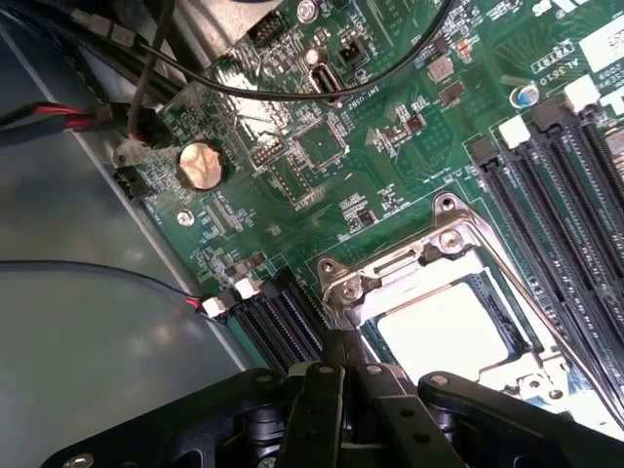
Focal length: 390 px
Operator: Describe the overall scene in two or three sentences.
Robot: A black gripper reaches in from the bottom of the view toward a green computer circuit board. The board has long dark slots, a metal frame around a processor, and many small components. Dark cables run across the upper left, next to a smooth grey metal surface.
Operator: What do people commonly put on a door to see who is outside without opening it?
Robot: A peephole
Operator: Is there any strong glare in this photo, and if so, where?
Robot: Yes, the shiny metal top of the processor is so bright that it looks almost pure white.
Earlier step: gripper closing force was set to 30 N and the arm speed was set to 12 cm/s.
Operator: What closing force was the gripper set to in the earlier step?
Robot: The gripper closing force was set to 30 N.
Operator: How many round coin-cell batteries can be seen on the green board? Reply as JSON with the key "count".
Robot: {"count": 1}
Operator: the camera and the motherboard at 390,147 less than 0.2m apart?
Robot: Yes
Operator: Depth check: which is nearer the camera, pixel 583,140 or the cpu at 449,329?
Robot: Pixel 583,140
